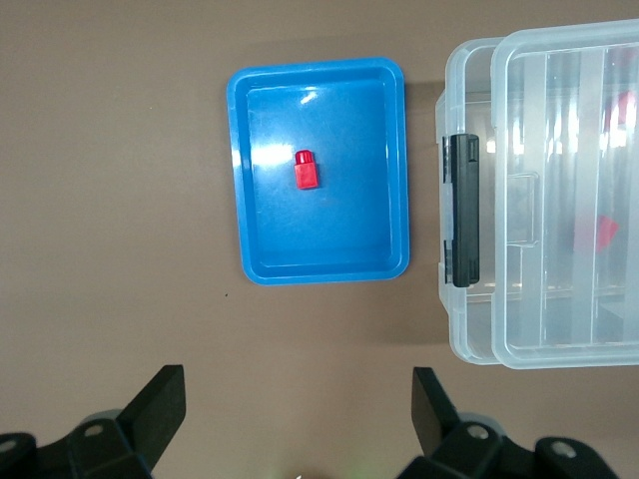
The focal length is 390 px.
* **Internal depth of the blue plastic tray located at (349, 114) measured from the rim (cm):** 2.6cm
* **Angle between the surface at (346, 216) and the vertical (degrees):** 89°
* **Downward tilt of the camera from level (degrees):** 81°
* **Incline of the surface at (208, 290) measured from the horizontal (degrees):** 0°
